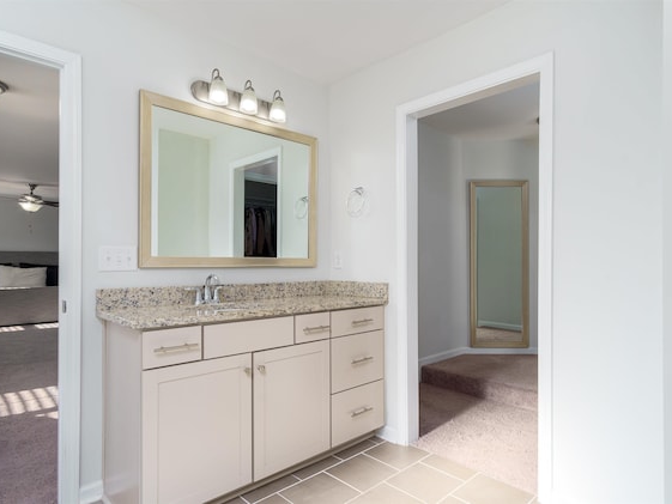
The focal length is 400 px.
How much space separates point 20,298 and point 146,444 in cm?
478

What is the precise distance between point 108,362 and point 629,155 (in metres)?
2.44

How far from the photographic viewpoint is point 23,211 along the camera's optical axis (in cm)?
695

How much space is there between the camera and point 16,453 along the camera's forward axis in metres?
2.32

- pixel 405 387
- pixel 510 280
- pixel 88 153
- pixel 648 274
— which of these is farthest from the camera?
pixel 510 280

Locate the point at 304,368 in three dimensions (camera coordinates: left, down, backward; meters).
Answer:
(0.16, 0.61, -2.11)

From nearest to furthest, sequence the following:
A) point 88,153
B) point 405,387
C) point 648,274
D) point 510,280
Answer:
point 648,274 → point 88,153 → point 405,387 → point 510,280

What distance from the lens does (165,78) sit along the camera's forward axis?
2.19 meters

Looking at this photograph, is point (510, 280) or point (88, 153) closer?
point (88, 153)

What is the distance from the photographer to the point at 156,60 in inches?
84.7

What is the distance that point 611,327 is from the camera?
1.64m

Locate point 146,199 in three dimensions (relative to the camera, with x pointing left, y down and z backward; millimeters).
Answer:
(966, -269, -2091)

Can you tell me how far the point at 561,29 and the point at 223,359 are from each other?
84.2 inches

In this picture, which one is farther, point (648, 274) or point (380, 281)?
point (380, 281)

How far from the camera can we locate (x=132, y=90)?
81.4 inches

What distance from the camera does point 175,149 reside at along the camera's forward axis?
7.30ft

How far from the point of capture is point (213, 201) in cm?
240

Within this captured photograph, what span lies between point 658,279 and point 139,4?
2679 mm

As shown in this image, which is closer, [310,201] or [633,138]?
[633,138]

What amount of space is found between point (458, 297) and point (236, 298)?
2686 mm

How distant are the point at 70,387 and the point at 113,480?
1.50ft

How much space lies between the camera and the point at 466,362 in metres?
3.87

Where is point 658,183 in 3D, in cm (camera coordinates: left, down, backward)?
(-125, -26, -151)
